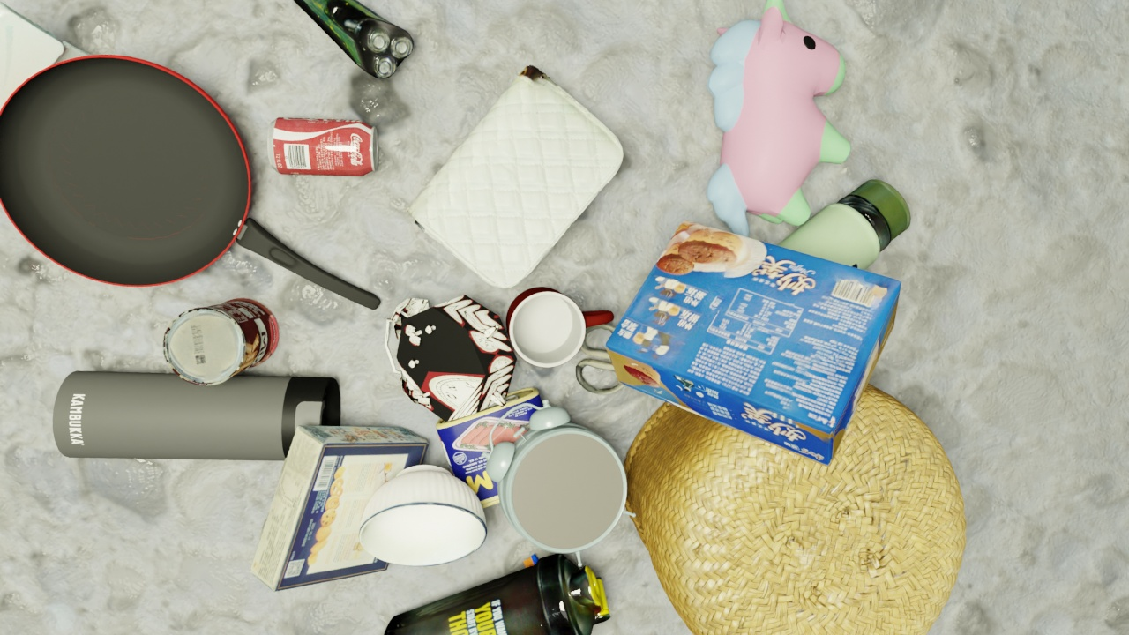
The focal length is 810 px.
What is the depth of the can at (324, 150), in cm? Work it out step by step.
Edge pixels: (271, 145), (376, 149)
Physical size ≈ 10.1 cm
Size in pixels = √((376 - 271)² + (149 - 145)²) = 105 px
Distance from the camera = focal length · physical size / size in pixels = 810 · 10.1 / 105 = 77.9 cm
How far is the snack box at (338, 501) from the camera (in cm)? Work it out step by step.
Edge pixels: (363, 425), (310, 584)
Physical size ≈ 16.1 cm
Size in pixels = √((363 - 310)² + (584 - 425)²) = 168 px
Distance from the camera = focal length · physical size / size in pixels = 810 · 16.1 / 168 = 77.6 cm
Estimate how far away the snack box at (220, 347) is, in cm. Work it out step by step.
Edge pixels: (163, 340), (278, 340)
Physical size ≈ 10.8 cm
Size in pixels = 278 - 163 = 115 px
Distance from the camera = focal length · physical size / size in pixels = 810 · 10.8 / 115 = 76.1 cm
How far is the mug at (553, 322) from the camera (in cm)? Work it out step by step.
Edge pixels: (506, 319), (613, 319)
Physical size ≈ 10.7 cm
Size in pixels = 613 - 506 = 107 px
Distance from the camera = focal length · physical size / size in pixels = 810 · 10.7 / 107 = 81.0 cm
